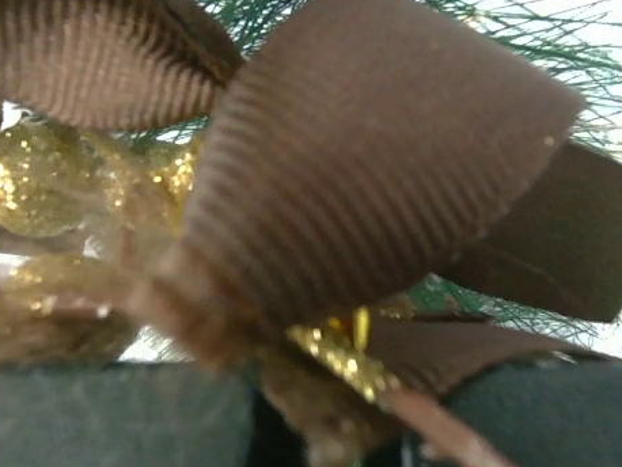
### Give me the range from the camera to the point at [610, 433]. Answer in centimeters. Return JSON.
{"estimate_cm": 3.0}

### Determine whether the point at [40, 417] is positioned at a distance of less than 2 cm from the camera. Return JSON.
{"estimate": false}

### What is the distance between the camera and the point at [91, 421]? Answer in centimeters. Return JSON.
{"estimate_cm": 3.4}

